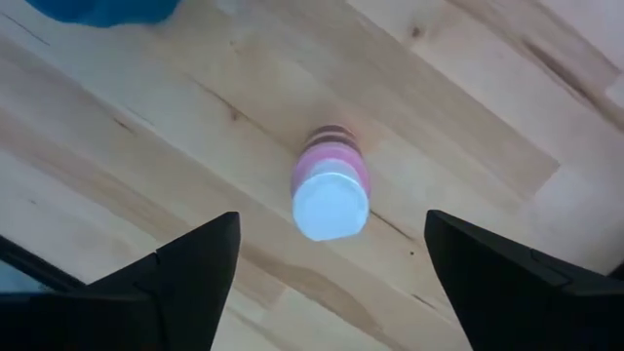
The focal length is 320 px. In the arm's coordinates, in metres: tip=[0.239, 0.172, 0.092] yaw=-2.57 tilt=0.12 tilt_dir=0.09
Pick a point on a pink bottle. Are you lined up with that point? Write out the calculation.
Pink bottle: at (331, 190)
Where the gripper would land: (340, 228)
Offset right in the image ≈ -0.002 m
Offset up in the image ≈ 0.013 m
Image right, in the arm's axes = (cos(yaw), sin(yaw)) = (cos(-2.57), sin(-2.57)) = (-0.841, -0.541)
Image up, in the arm's axes = (-sin(yaw), cos(yaw)) = (0.541, -0.841)
Move = offset right × image right + offset up × image up = -0.002 × (-0.841, -0.541) + 0.013 × (0.541, -0.841) = (0.009, -0.010) m
Target = tip + move = (0.239, 0.172) + (0.009, -0.010) = (0.248, 0.162) m
Distance to move = √(0.009² + (-0.010)²) = 0.013 m
Lined up (within 0.02 m)? 0.013 < 0.02, so yes
